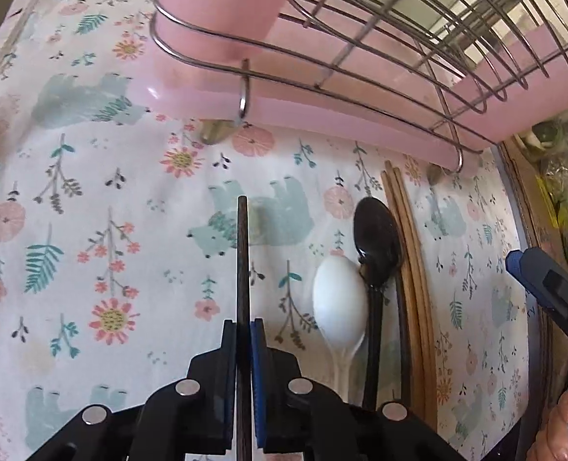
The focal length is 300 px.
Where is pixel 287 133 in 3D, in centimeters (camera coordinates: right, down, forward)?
(0.3, -5.9, 17.7)

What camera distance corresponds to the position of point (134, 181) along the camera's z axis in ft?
0.434

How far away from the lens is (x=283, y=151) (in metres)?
0.172

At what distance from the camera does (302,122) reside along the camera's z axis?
15.3cm

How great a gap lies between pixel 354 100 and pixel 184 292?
137 mm

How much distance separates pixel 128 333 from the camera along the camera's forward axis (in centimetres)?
11.4

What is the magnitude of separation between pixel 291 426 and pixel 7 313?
0.422 ft

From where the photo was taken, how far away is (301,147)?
0.583 ft

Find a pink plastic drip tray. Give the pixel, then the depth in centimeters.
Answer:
(369, 49), 11.7 centimeters

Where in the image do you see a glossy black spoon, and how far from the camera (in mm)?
(376, 239), 176 mm

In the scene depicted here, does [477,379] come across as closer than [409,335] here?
No

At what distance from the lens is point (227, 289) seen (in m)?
0.139

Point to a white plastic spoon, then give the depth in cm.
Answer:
(337, 298), 15.5 cm

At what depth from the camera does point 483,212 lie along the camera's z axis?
0.879 ft

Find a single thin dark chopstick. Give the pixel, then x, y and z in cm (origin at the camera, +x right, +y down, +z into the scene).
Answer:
(242, 254), at (-1.9, 1.1, 13.6)

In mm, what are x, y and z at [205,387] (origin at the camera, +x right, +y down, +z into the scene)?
(-22, 45, 76)

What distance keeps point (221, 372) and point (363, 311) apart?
0.098 m

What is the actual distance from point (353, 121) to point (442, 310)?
148 millimetres

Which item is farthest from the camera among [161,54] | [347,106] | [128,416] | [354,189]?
[354,189]

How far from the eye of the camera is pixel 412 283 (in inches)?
7.10

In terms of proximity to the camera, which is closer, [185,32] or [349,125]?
[185,32]
